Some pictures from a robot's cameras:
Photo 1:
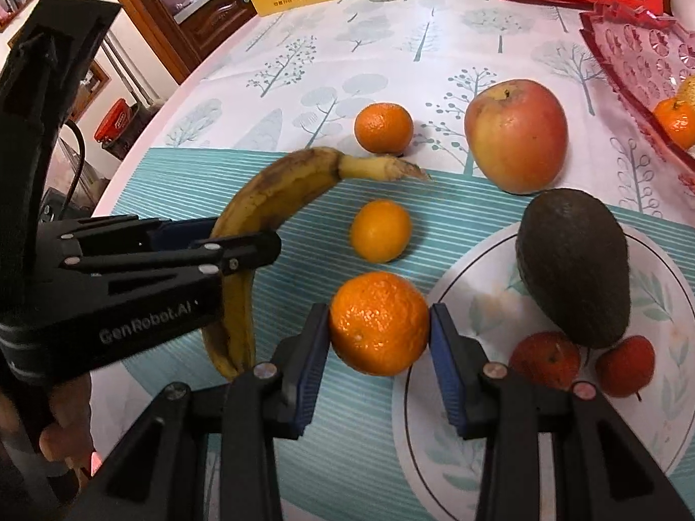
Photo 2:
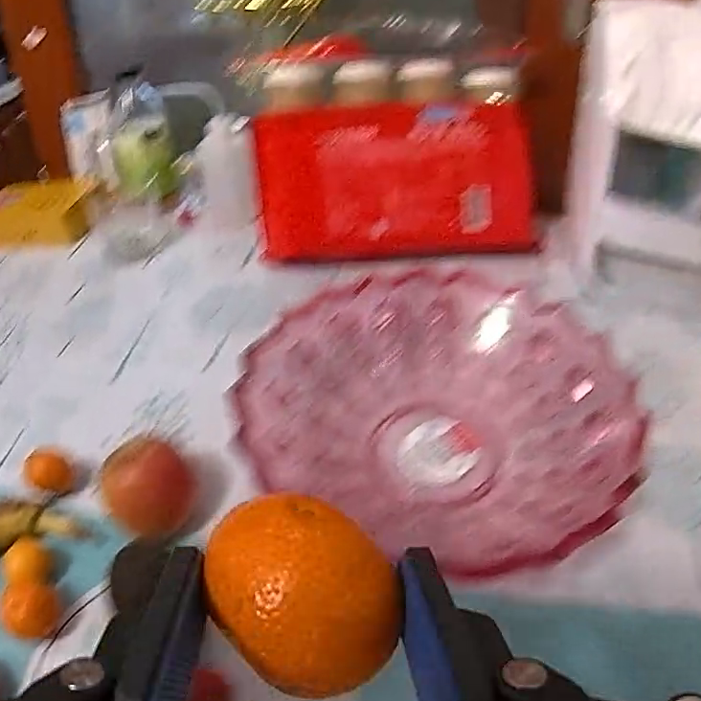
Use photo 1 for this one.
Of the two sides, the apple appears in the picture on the right.
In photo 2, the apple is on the left.
